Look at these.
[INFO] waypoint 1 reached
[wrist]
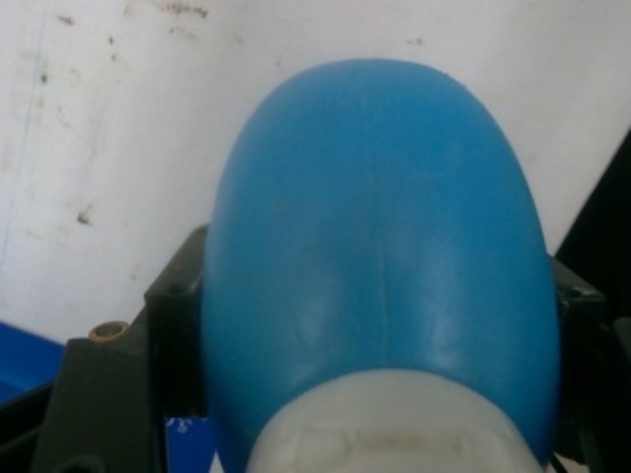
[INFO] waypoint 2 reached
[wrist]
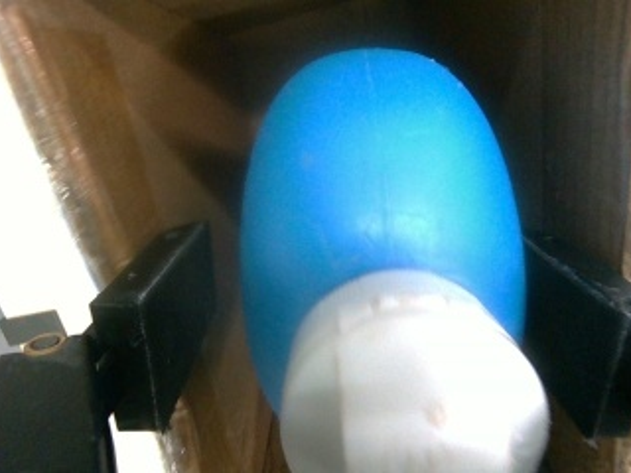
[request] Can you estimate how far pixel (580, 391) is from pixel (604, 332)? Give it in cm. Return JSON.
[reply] {"estimate_cm": 1.3}
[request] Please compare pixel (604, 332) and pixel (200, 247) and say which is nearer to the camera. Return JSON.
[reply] {"estimate": "pixel (604, 332)"}
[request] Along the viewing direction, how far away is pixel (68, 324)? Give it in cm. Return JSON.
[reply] {"estimate_cm": 29.5}
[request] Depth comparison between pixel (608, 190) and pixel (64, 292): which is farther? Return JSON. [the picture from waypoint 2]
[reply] {"estimate": "pixel (64, 292)"}
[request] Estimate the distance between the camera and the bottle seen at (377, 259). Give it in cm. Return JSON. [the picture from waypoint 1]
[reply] {"estimate_cm": 6.8}
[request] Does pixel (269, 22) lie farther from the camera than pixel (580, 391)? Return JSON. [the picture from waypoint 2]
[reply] {"estimate": true}
